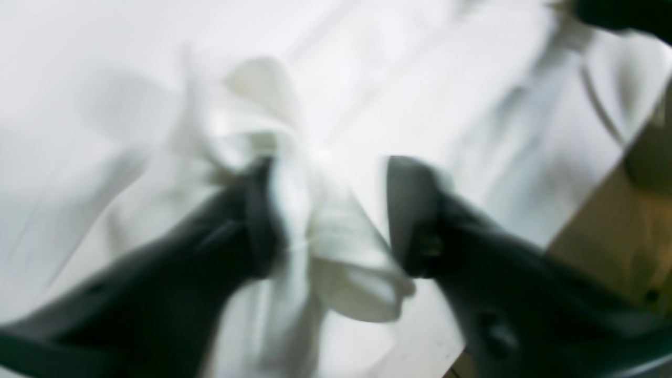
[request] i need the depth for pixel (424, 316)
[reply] 20.3 centimetres.
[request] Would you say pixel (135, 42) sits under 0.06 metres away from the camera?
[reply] No.
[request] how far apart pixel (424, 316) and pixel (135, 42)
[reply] 23.9 centimetres.
